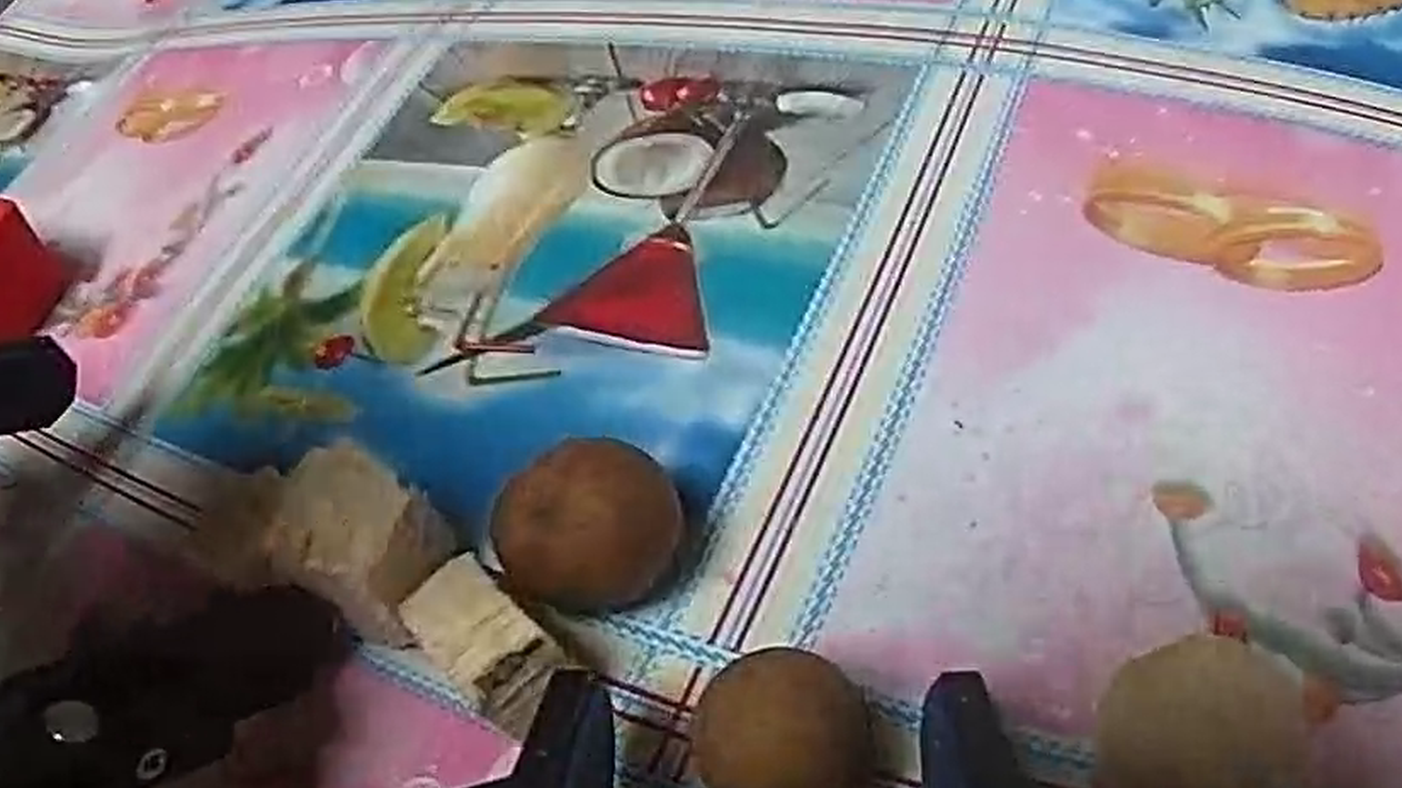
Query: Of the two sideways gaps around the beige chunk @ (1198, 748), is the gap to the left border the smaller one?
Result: No.
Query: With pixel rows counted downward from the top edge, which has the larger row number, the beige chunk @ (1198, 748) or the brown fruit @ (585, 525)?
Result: The beige chunk.
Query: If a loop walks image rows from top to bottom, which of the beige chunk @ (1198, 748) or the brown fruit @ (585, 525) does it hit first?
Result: The brown fruit.
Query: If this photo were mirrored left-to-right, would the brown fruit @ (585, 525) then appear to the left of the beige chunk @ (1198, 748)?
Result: No.
